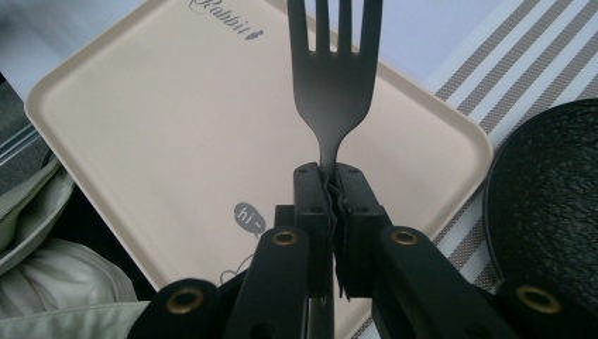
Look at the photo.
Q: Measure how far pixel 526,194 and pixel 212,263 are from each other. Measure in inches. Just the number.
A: 9.6
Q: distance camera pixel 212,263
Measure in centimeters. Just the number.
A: 24.4
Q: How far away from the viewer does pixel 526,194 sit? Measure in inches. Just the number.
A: 8.8
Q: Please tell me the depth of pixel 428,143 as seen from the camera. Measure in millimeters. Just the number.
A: 260
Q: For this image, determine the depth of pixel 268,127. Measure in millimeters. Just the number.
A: 281
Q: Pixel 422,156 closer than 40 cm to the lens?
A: yes
